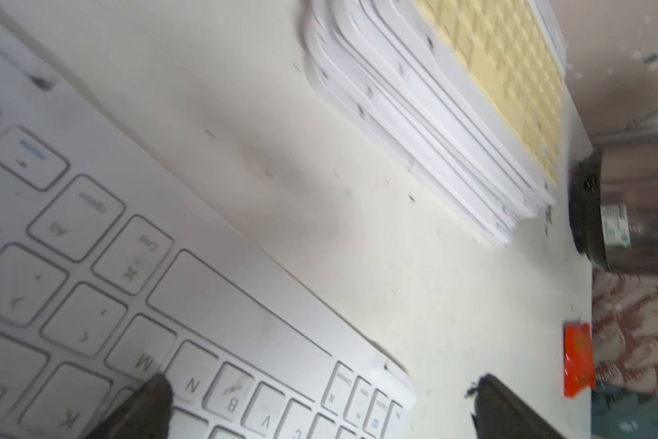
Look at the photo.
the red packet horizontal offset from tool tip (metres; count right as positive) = +0.31
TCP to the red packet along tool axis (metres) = 0.21
